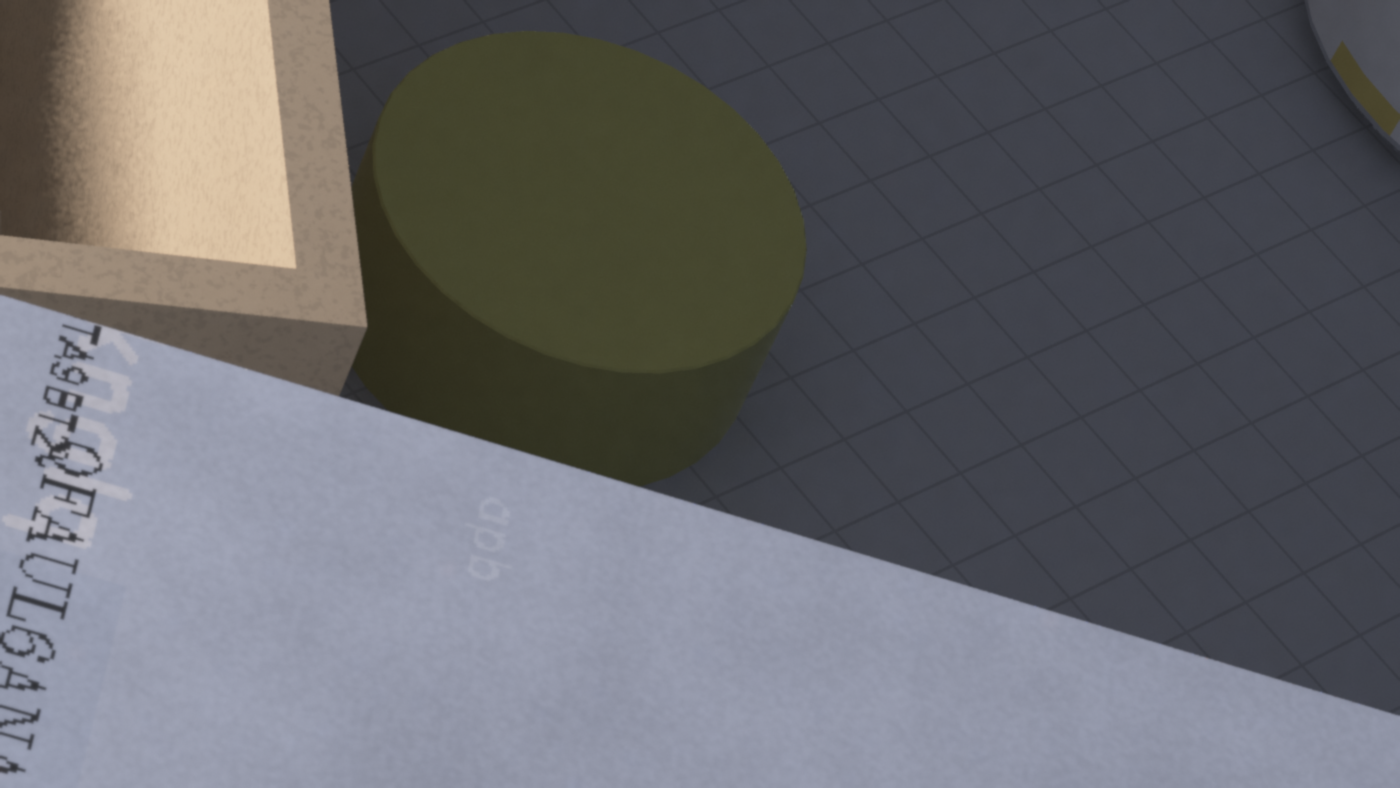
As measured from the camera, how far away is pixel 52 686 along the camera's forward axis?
0.462m

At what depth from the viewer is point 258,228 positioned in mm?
570

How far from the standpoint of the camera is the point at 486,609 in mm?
482

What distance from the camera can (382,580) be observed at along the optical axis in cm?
48.1

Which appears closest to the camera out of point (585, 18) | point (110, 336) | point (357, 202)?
point (110, 336)

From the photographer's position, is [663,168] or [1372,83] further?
[1372,83]

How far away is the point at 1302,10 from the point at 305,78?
0.283 metres

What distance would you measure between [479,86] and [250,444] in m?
0.234

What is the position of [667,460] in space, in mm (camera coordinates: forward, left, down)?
(711, 4, 9)

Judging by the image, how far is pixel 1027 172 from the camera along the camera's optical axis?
77.6cm

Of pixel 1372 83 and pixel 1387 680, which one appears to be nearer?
pixel 1387 680

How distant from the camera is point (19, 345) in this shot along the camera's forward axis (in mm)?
485

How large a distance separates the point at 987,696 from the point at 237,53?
13.6 centimetres

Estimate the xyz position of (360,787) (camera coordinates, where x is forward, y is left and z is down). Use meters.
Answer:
(0.465, 0.029, 0.034)

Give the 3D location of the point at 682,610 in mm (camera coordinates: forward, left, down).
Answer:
(490, 2, 20)

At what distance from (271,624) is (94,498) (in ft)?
0.064

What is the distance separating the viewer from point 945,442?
0.736 metres

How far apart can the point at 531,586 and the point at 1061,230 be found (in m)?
0.295

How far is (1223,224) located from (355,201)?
142mm

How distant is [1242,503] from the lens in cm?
74.6

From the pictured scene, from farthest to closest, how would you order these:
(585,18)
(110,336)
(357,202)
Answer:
(585,18)
(357,202)
(110,336)

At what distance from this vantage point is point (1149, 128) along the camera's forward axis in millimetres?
790
